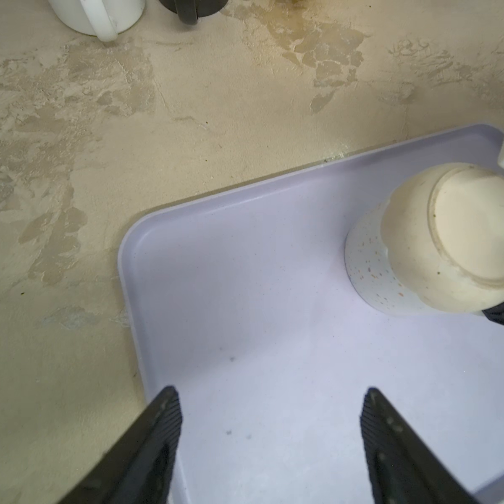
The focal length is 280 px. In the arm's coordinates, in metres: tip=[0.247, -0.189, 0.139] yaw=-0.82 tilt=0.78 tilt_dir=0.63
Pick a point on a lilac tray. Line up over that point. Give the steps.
Lilac tray: pixel (254, 328)
Where the gripper would land: (251, 370)
Gap right in the picture ≈ 0.002 m
Gap up in the picture ≈ 0.028 m
Picture right, in the arm's axes = (cos(yaw), sin(yaw)) = (cos(-0.82), sin(-0.82)) = (0.682, -0.731)
Picture up, in the arm's axes = (-sin(yaw), cos(yaw)) = (0.731, 0.682)
Move = gap right × picture right + gap up × picture up = 0.002 × (0.682, -0.731) + 0.028 × (0.731, 0.682) = (0.022, 0.018) m
Target = tip + move = (0.247, -0.189) + (0.022, 0.018) = (0.269, -0.171) m
Length of the move = √(0.022² + 0.018²) = 0.028 m
Lined up before the move (within 0.02 m)? 0.028 ≥ 0.02, so no
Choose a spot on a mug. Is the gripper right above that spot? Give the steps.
Mug: pixel (98, 18)
Where the gripper would land: (251, 370)
Gap right in the picture ≈ -0.124 m
Gap up in the picture ≈ 0.241 m
Picture right, in the arm's axes = (cos(yaw), sin(yaw)) = (cos(-0.82), sin(-0.82)) = (0.682, -0.731)
Picture up, in the arm's axes = (-sin(yaw), cos(yaw)) = (0.731, 0.682)
Move = gap right × picture right + gap up × picture up = -0.124 × (0.682, -0.731) + 0.241 × (0.731, 0.682) = (0.092, 0.255) m
Target = tip + move = (0.247, -0.189) + (0.092, 0.255) = (0.339, 0.066) m
Length of the move = √(0.092² + 0.255²) = 0.271 m
Lined up (within 0.02 m)? 0.271 ≥ 0.02, so no
